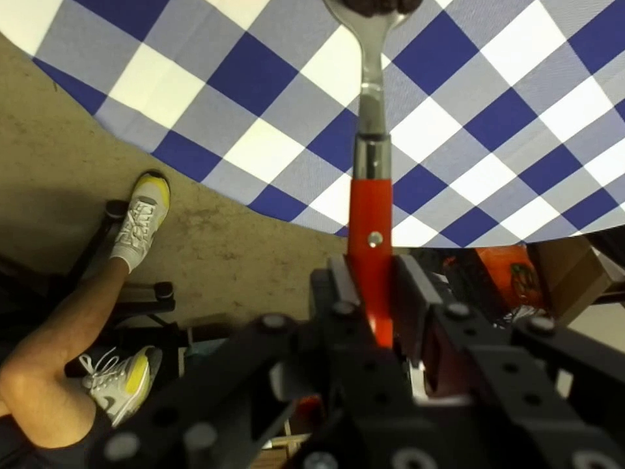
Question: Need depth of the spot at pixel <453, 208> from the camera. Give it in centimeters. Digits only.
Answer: 43.2

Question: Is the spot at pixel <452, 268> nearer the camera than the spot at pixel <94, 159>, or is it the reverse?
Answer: spot at pixel <94, 159>

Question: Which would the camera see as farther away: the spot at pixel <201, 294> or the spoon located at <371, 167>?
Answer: spot at pixel <201, 294>

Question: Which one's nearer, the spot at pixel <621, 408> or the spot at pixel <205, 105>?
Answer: spot at pixel <621, 408>

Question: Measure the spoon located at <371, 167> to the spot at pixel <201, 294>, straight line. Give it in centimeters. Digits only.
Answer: 155.7

